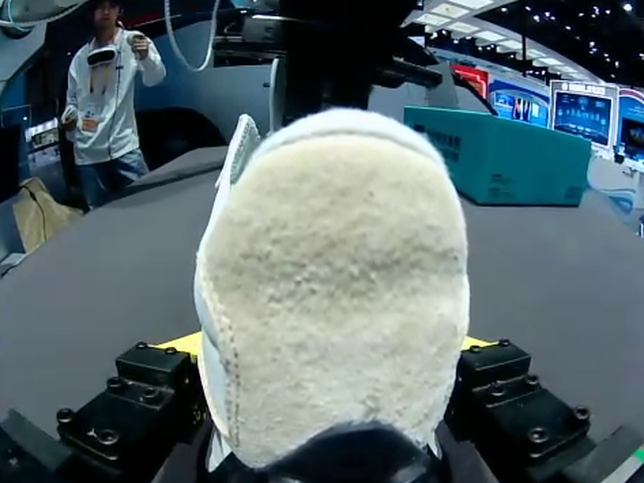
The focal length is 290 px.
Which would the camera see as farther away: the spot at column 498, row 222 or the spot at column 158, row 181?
the spot at column 158, row 181

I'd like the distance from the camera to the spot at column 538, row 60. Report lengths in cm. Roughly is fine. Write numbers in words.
four hundred fifteen centimetres

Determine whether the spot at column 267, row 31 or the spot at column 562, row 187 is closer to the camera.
the spot at column 267, row 31

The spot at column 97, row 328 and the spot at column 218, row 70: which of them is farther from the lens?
the spot at column 218, row 70

